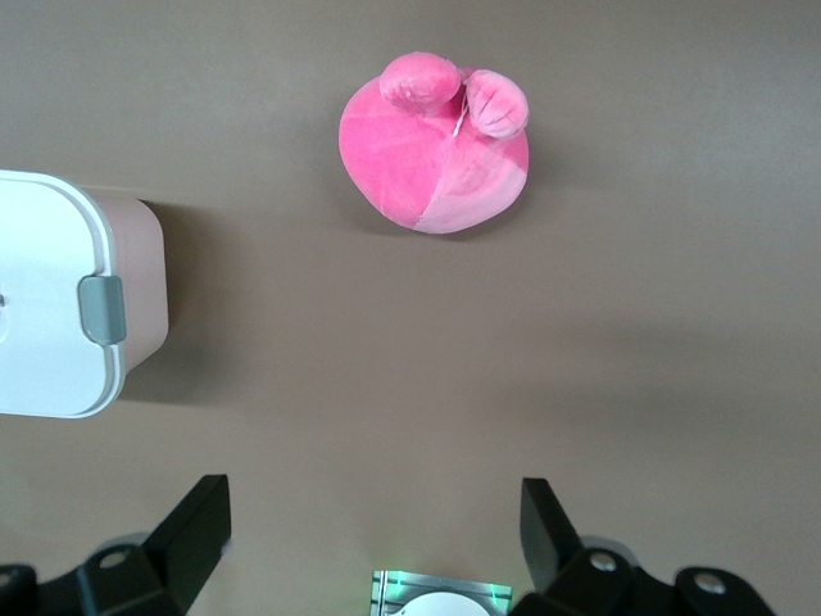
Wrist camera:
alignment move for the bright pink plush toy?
Slide 28 millimetres to the right and 174 millimetres up.

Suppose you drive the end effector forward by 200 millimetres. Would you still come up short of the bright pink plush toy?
Yes

